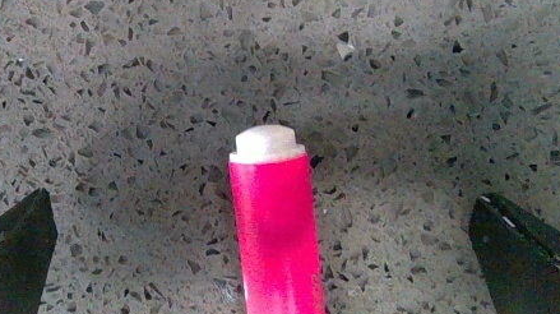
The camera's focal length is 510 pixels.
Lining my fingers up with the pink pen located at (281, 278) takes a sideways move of 0.5cm right.
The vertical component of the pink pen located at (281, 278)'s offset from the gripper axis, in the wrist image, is 0.7cm down.
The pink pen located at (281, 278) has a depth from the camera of 9.4cm.
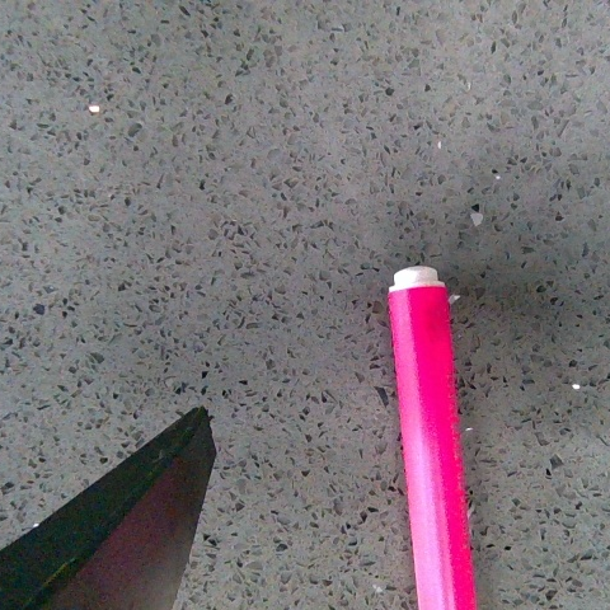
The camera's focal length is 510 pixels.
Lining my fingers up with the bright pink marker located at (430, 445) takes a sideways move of 0.7cm right.
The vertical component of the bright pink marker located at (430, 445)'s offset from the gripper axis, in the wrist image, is 2.3cm down.
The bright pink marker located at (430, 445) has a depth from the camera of 12.7cm.
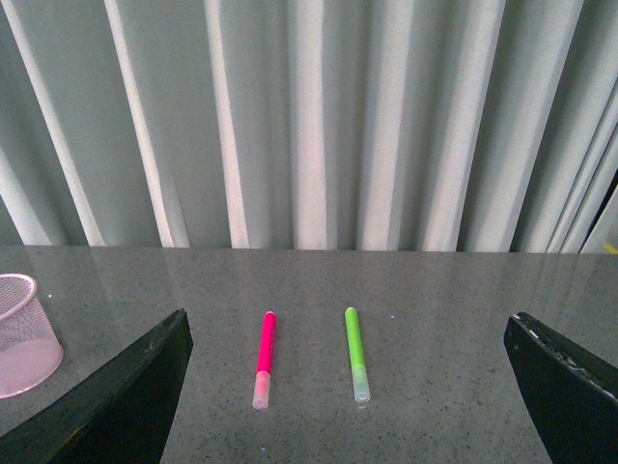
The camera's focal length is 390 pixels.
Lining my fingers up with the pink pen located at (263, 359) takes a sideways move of 6.1cm left.
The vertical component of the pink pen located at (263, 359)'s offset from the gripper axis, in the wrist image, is 26.7cm down.
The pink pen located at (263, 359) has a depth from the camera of 43.4cm.
